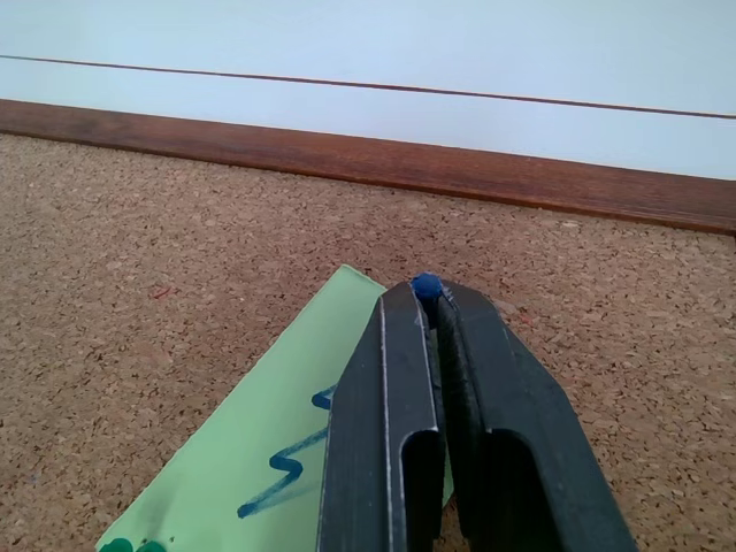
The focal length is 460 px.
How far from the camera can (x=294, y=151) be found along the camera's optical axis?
0.149 meters

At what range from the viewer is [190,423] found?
4.04 inches

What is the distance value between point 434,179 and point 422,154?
0.45 inches

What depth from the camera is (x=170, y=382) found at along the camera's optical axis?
0.109 metres

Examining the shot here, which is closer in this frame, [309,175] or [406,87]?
[309,175]

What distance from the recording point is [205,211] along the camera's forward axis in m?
0.141

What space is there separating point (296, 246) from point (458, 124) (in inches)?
2.95

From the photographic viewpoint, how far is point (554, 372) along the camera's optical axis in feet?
0.325

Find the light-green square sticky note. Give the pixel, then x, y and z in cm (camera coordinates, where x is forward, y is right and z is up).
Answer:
(270, 444), at (9.8, -2.0, -3.7)

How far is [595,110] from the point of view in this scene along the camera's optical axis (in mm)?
154

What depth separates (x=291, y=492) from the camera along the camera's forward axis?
0.300 ft

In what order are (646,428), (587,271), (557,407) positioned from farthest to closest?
(587,271) → (646,428) → (557,407)

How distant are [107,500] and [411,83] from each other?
6.46 inches

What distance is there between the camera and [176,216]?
0.141 meters

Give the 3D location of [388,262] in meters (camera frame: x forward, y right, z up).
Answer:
(0.121, 0.007, 0.004)

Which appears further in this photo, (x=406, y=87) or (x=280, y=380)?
(x=406, y=87)

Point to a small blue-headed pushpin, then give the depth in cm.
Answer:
(428, 284), 9.5 cm

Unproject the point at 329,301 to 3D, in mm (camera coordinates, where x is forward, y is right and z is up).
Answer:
(116, -8, -7)

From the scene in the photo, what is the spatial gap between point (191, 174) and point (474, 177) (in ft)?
0.304
